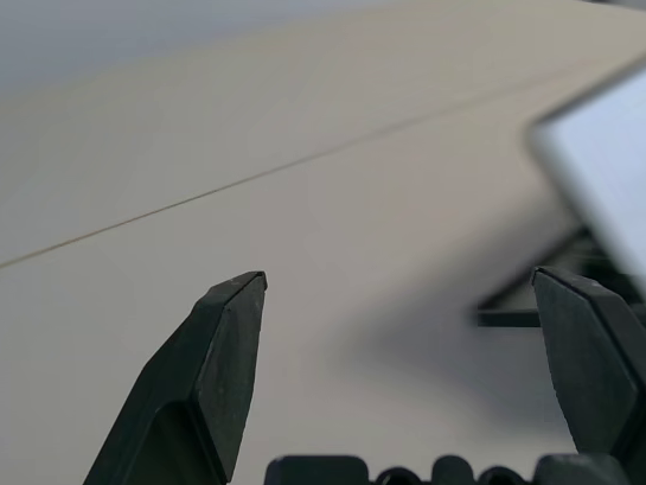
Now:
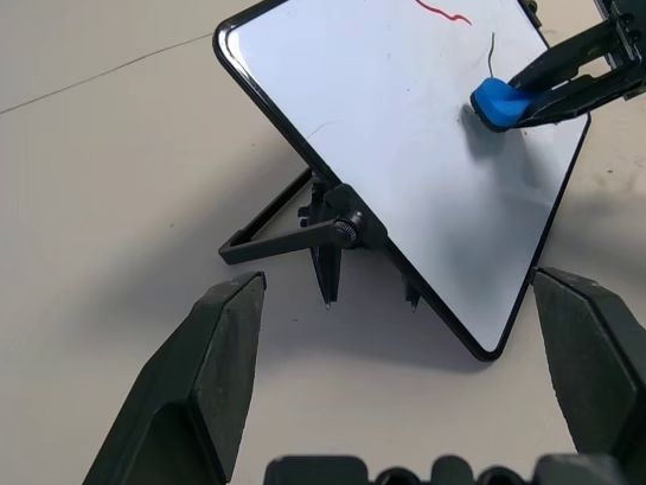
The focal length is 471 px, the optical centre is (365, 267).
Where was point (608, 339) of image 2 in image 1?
on the gripper
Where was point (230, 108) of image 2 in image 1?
[468, 183]
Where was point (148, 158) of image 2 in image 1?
[397, 222]
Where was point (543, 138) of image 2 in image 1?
out of view
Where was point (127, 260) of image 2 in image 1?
[380, 312]
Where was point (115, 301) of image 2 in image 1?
[370, 347]
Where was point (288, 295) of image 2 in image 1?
[527, 372]
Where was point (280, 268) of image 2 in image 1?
[518, 343]
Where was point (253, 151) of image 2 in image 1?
[490, 225]
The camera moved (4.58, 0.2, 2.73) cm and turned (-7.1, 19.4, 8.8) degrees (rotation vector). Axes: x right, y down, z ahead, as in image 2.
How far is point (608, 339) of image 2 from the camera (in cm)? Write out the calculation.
Same point in image 1: it moves with the camera, so can't triangulate
Depth ≈ 8.5 cm
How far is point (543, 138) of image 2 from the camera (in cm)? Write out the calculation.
Same point in image 1: out of view, so can't triangulate
Depth ≈ 34.1 cm
